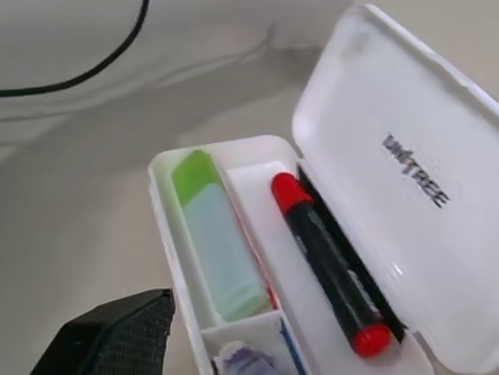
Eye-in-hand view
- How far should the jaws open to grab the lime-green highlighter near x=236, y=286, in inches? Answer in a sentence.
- To fit around the lime-green highlighter near x=236, y=286, the fingers should spread 1.0 in.
